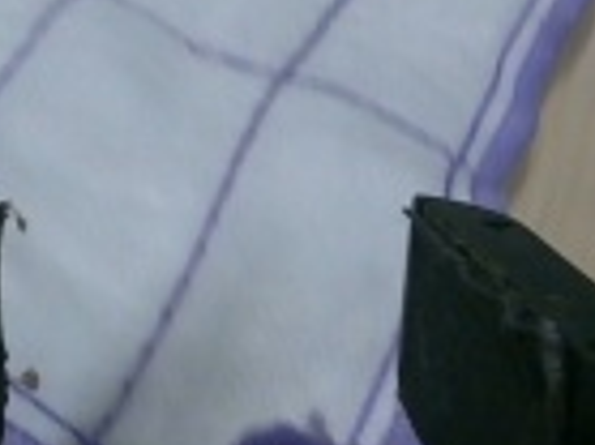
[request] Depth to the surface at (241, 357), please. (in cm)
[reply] 16
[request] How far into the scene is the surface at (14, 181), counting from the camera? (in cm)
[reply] 17
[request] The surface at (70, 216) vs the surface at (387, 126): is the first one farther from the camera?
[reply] no
